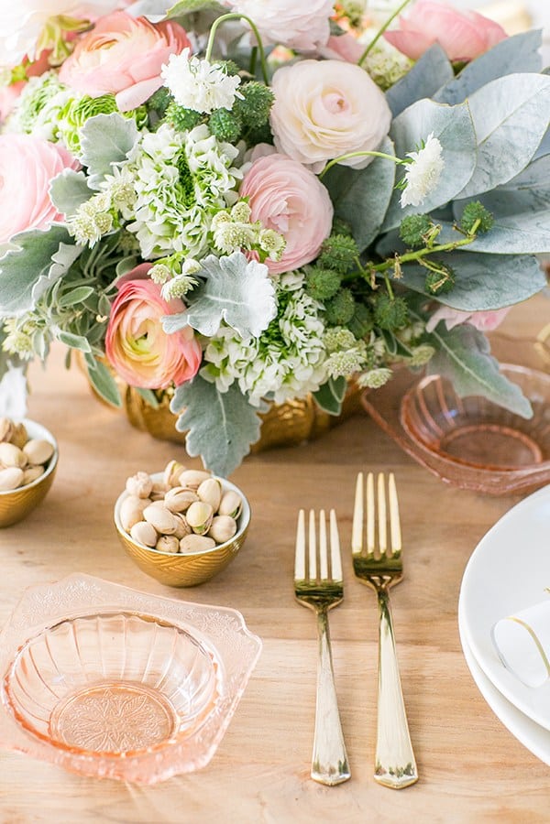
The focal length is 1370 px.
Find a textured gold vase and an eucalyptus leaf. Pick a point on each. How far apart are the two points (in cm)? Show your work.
Textured gold vase: pixel (273, 420), depth ≈ 96.4 cm
Eucalyptus leaf: pixel (482, 280), depth ≈ 87.8 cm
Difference in the image plane ≈ 16.2 cm
Depth difference = 96.4 - 87.8 = 8.6 cm
Total distance = √(difference in the image plane² + depth difference²) = √(16.2² + 8.6²) = 18.3 cm
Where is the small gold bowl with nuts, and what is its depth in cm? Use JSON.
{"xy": [181, 524], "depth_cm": 83.1}
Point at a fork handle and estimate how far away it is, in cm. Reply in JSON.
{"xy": [390, 710], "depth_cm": 75.7}
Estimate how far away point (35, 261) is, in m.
0.830
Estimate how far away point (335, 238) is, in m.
0.851
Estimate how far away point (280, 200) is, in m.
0.827
